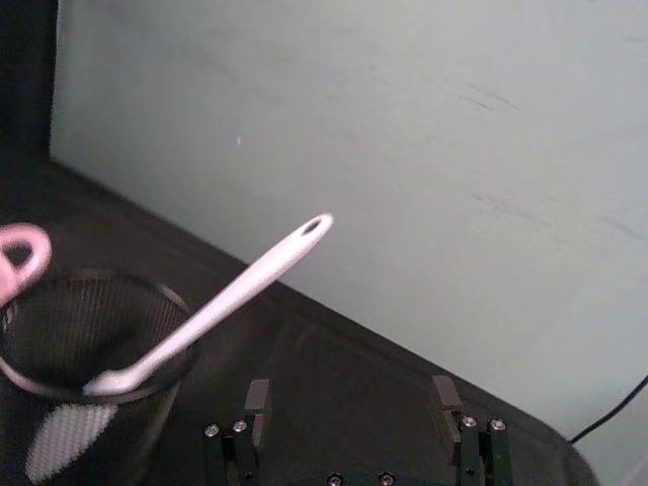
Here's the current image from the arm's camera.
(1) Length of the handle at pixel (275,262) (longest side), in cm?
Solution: 12.9
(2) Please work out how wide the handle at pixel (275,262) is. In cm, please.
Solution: 1.2
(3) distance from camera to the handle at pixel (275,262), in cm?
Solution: 19.0
